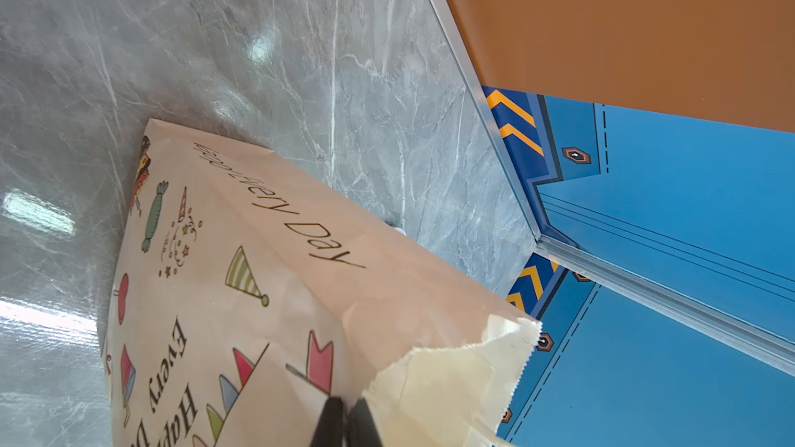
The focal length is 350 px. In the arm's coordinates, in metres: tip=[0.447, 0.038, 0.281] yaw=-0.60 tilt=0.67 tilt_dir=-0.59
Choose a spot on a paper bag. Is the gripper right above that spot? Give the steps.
Paper bag: at (280, 304)
Going straight down, the gripper lands at: (142, 160)
Offset right in the image ≈ -0.001 m
Offset up in the image ≈ 0.015 m, after correcting for the viewing angle (in raw pixels, the point is below the landing spot)
Image right, in the arm's axes = (cos(yaw), sin(yaw)) = (cos(-0.60), sin(-0.60)) = (0.825, -0.565)
Image up, in the arm's axes = (-sin(yaw), cos(yaw)) = (0.565, 0.825)
Move = offset right × image right + offset up × image up = -0.001 × (0.825, -0.565) + 0.015 × (0.565, 0.825) = (0.008, 0.013) m
New position = tip + move = (0.447, 0.038) + (0.008, 0.013) = (0.455, 0.051) m
Length of the move = √(0.008² + 0.013²) = 0.015 m
Lined up (within 0.02 m)? 0.015 < 0.02, so yes
